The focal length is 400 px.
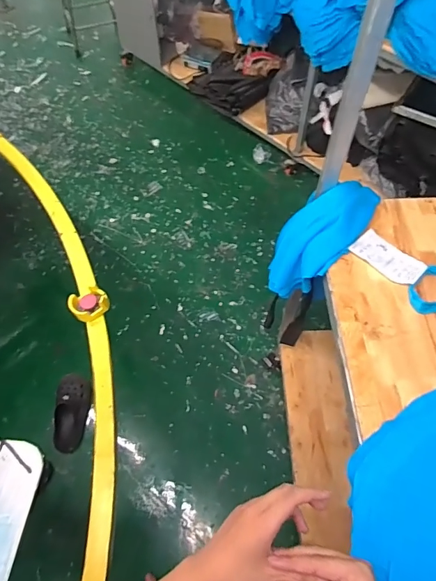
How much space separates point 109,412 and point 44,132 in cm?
206.4

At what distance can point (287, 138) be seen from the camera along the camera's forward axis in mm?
2120

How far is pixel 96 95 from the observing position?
2553 mm

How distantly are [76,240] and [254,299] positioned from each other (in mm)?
867

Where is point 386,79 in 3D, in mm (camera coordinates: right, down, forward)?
(737, -923, 1749)

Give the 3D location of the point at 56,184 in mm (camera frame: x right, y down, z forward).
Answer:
(-853, -556, 2103)

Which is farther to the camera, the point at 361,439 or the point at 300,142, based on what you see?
the point at 300,142

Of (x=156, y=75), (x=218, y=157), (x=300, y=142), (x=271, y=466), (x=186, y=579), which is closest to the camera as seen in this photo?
(x=186, y=579)

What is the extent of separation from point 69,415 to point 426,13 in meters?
1.706

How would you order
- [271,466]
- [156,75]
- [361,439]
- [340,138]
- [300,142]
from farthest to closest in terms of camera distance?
[156,75]
[300,142]
[271,466]
[340,138]
[361,439]

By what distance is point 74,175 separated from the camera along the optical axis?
2.139m

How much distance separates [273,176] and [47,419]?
154.1cm

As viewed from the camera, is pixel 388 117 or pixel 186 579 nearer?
pixel 186 579

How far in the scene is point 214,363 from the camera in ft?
5.055

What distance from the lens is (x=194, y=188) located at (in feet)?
6.721

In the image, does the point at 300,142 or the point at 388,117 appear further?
the point at 300,142

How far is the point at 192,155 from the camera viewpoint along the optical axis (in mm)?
2178

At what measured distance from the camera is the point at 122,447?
4.468 ft

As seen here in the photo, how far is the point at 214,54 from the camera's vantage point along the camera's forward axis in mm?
2383

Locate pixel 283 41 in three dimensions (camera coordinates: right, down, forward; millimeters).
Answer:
(360, -1378, 2210)

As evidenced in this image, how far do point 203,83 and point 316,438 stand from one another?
1.954 meters

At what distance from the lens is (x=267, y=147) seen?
2.193 meters

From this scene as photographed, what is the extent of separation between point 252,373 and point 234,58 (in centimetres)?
175.8
